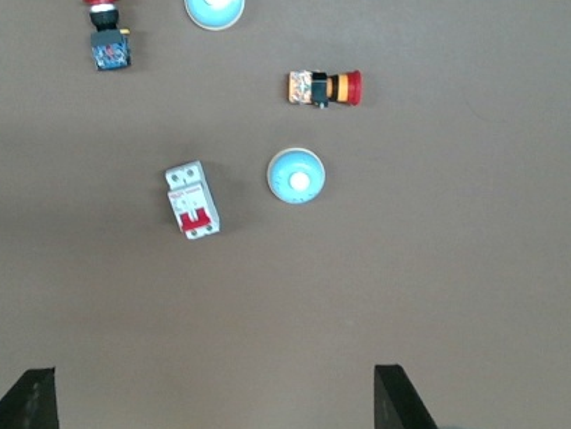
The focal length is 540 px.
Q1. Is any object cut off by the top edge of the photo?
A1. Yes, at least one is.

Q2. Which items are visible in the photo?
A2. The photo shows a circuit breaker, two red-capped push-button assemblies, two round blue objects and two dark gripper fingers on a plain surface.

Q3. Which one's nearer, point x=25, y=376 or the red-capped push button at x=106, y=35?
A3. point x=25, y=376

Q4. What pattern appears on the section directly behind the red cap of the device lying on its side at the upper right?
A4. Yellow-orange and black bands

